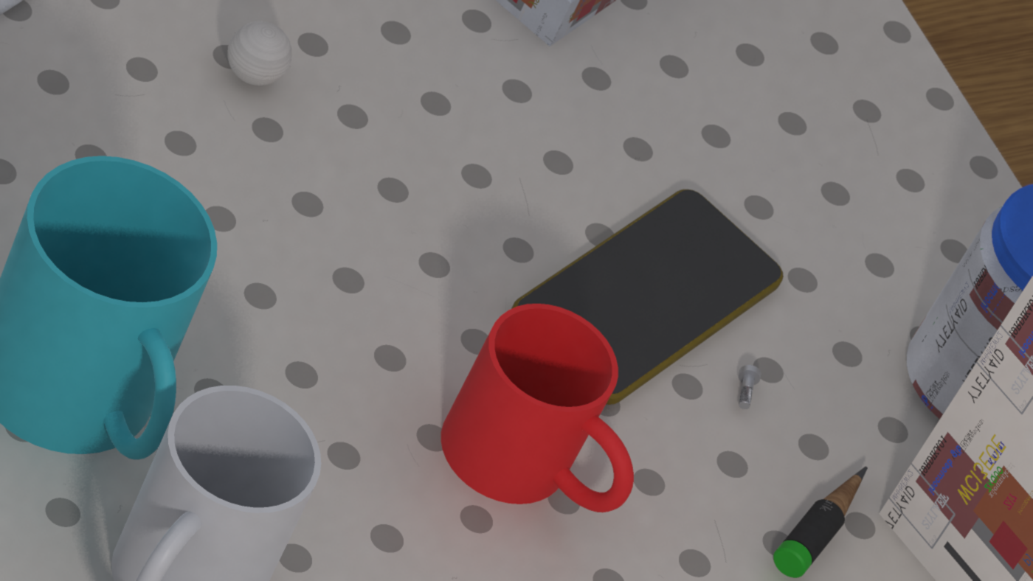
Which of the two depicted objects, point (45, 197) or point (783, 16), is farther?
point (783, 16)

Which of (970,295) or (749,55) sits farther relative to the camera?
(749,55)

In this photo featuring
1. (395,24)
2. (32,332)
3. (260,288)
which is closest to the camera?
(32,332)

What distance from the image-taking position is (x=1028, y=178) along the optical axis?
3451 mm

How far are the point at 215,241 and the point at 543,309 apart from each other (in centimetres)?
18.3

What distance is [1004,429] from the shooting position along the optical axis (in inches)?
82.87

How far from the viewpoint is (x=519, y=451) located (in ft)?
6.857

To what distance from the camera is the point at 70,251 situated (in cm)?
207.0

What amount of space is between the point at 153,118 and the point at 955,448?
443 mm

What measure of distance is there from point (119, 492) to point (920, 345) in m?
0.453

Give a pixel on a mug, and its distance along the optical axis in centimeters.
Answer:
(84,338), 198.7 centimeters

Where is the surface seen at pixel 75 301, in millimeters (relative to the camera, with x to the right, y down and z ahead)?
(-202, 5, 1972)

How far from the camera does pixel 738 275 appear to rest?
2.261 m

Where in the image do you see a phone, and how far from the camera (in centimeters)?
[662, 285], 223.8 centimeters

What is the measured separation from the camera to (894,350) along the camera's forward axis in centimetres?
227.4

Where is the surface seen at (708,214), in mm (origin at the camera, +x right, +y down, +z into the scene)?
(102, -40, 2282)

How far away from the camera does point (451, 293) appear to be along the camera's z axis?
2197mm

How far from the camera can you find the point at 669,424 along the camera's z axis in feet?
7.180

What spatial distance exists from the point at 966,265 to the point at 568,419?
257mm
